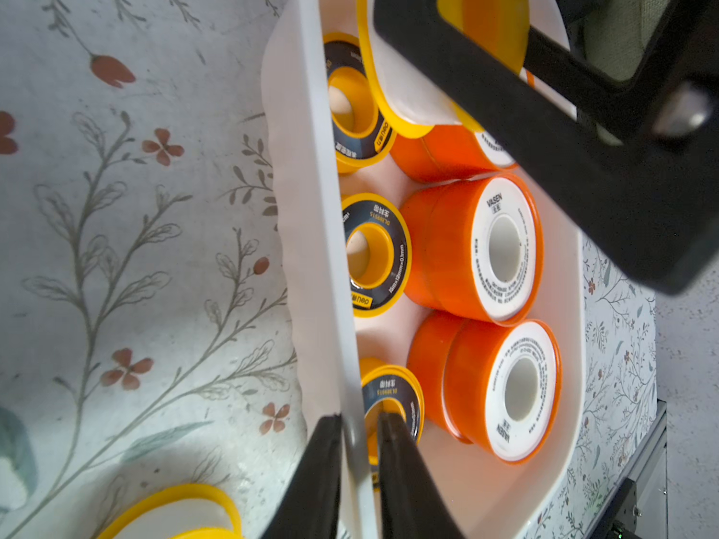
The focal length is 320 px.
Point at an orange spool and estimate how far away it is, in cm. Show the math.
Pixel: (473, 222)
Endpoints: (469, 181), (476, 319)
Apparent size = √((476 - 469)² + (319 - 181)²) = 138 px
Real size ≈ 6.1 cm
Depth = focal length · real size / apparent size = 320 · 6.1 / 138 = 14.1 cm
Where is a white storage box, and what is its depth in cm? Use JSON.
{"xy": [495, 496], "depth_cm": 16.1}
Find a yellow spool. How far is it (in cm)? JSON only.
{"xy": [393, 392], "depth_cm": 15.1}
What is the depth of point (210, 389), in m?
0.125
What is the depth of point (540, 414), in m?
0.176
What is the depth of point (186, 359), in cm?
11.9
